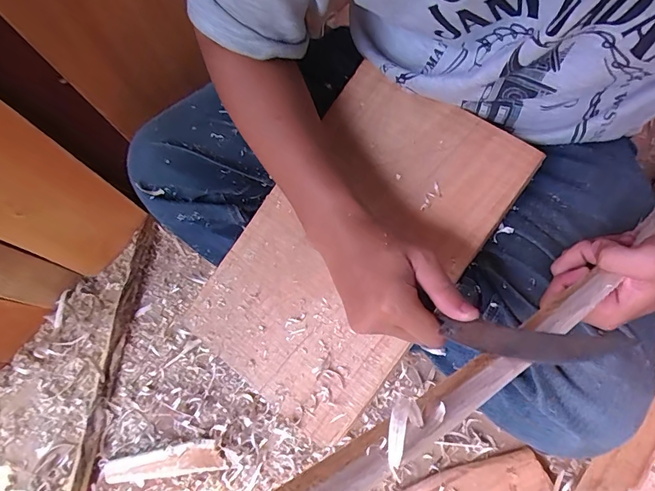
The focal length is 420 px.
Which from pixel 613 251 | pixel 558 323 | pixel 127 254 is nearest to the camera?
pixel 558 323

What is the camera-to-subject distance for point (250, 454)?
517 mm

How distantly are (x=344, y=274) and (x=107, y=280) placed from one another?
0.445 metres

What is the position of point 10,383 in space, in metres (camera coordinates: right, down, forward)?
(-0.414, 0.182, 0.583)

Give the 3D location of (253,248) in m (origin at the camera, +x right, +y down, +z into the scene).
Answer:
(-0.073, 0.003, 0.432)

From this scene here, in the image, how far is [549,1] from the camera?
0.251 m

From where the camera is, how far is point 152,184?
44.2cm

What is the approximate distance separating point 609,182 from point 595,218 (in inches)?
1.71

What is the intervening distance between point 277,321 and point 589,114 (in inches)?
13.41

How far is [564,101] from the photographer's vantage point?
1.151ft

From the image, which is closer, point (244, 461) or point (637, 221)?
point (637, 221)

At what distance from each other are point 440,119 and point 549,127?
98mm

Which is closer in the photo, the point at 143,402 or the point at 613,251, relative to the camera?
the point at 613,251

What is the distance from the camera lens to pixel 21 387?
1.898 ft

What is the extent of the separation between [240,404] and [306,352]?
0.672 ft

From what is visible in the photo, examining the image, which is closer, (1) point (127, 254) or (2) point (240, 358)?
(2) point (240, 358)

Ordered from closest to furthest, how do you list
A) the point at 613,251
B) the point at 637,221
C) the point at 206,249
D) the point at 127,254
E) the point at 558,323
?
the point at 558,323 → the point at 613,251 → the point at 637,221 → the point at 206,249 → the point at 127,254

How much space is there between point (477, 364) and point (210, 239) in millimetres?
313

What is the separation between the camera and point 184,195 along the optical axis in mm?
438

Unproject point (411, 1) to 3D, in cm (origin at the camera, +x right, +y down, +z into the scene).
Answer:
(5.8, -16.6, 28.4)

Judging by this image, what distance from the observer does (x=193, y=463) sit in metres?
0.516

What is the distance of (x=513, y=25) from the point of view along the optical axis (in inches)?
11.18

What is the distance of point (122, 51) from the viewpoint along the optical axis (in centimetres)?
45.4
